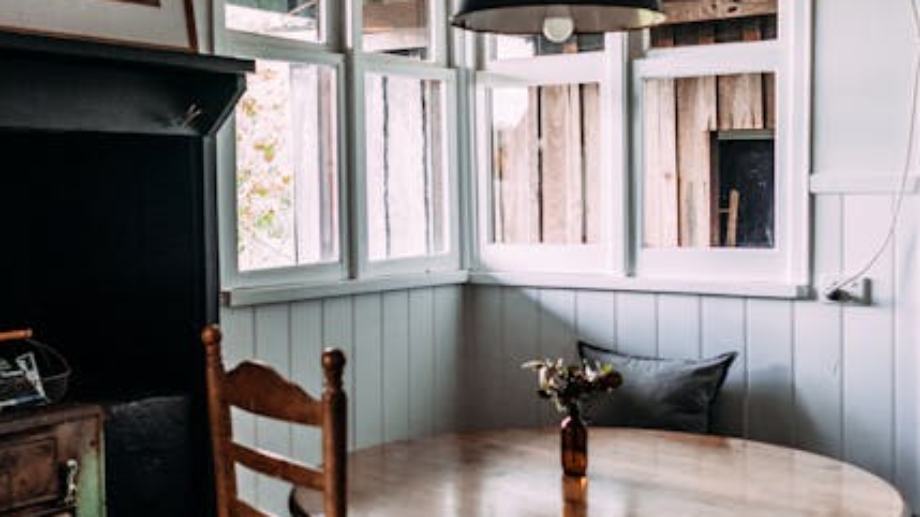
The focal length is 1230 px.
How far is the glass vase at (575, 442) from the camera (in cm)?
268.0
